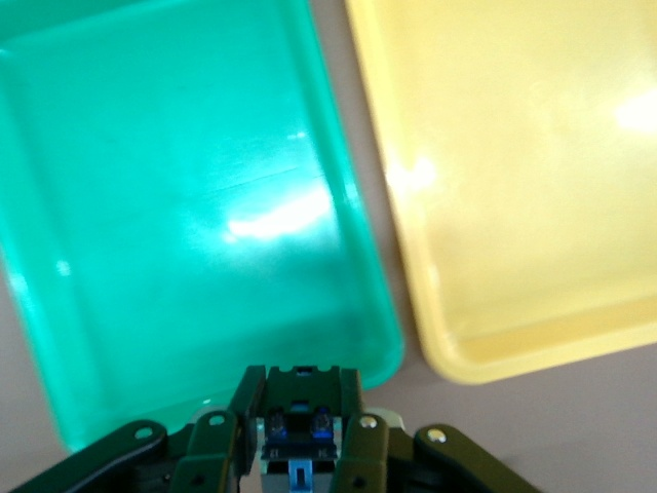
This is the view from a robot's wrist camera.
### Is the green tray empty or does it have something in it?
The green tray looks empty in the part that can be seen.

### What's the camera's distance to the green tray at 176,205 in cm? Roughly is fine.
30

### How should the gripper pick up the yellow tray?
Grip it by its raised rim and keep it level while lifting.

### distance from the yellow tray at 513,185 to point 408,421 in cm? Roughly is fine.
20

### Tell me which of point 414,464 and point 38,426 is more distant from the lens.
point 38,426

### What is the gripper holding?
Nothing that can be seen

